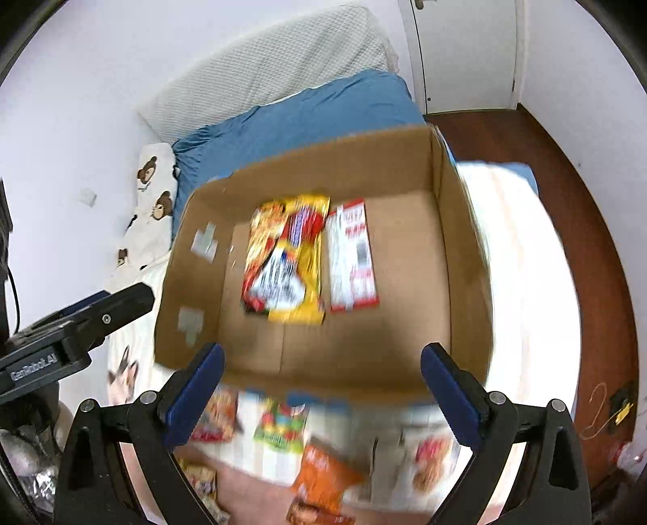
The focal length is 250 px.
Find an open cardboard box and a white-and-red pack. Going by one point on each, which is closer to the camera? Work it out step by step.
Open cardboard box: at (465, 259), depth ≈ 18.4 cm
White-and-red pack: at (352, 255), depth ≈ 29.3 cm
Compare the depths: 18.4 < 29.3
Answer: open cardboard box
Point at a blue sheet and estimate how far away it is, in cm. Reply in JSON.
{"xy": [303, 113], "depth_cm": 100.3}
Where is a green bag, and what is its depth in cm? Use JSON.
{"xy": [279, 428], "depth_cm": 26.0}
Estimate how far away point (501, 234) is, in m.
0.23
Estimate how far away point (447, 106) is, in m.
1.28
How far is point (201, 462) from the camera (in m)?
0.28
